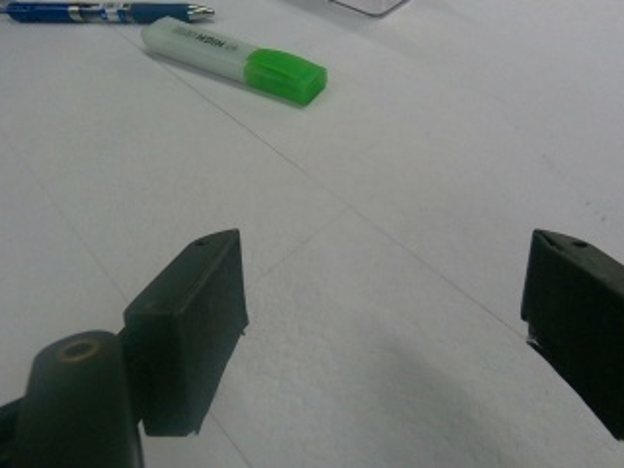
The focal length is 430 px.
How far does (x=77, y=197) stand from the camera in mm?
203

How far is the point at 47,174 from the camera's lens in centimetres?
21.4

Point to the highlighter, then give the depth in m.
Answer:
(234, 61), 0.238 m

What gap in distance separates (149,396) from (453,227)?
0.455ft

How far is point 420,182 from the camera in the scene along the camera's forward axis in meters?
0.191

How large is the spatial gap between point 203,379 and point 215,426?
2.82 inches

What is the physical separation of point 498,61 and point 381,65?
6.9 cm

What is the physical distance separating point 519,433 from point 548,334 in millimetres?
58

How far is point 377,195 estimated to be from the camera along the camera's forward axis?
0.189 m

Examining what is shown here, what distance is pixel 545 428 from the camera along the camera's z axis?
0.417ft

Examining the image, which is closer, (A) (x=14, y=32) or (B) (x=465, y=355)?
(B) (x=465, y=355)

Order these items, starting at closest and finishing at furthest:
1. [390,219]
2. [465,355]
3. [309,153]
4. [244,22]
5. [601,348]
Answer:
[601,348] < [465,355] < [390,219] < [309,153] < [244,22]

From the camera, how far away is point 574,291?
0.259 ft

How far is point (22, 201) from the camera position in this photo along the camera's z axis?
205mm

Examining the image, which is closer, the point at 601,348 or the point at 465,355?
the point at 601,348

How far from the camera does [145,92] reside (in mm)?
247

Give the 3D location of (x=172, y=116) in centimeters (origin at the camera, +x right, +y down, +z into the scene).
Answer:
(-7.4, -6.3, 23.3)

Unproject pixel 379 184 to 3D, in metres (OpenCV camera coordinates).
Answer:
(0.031, -0.023, 0.193)
